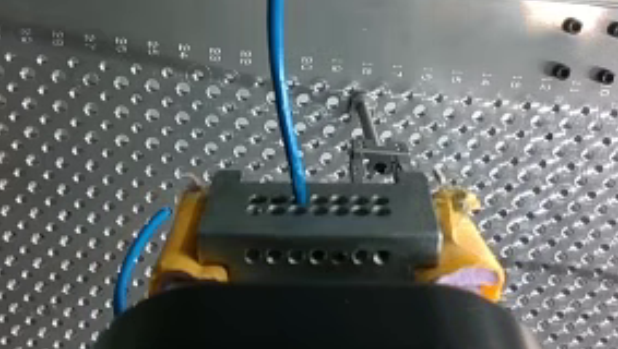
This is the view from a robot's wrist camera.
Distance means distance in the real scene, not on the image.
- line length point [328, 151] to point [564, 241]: 18.9 cm
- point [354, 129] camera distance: 45.1 cm
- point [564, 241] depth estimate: 48.2 cm
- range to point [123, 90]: 44.1 cm
